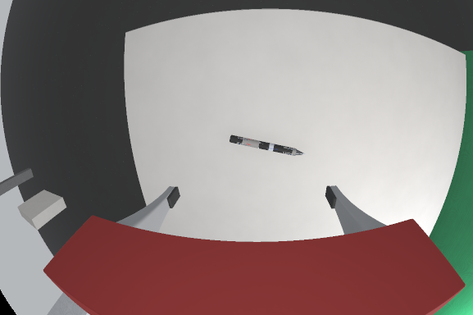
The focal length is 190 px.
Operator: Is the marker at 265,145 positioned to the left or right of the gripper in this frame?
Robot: Right.
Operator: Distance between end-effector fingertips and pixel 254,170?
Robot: 8.7in.
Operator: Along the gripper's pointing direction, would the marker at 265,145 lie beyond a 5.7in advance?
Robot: Yes.
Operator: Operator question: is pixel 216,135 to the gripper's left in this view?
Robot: Yes.
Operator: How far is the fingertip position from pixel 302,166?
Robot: 9.2in.
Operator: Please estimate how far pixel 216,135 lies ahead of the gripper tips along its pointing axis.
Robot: 8.1in.
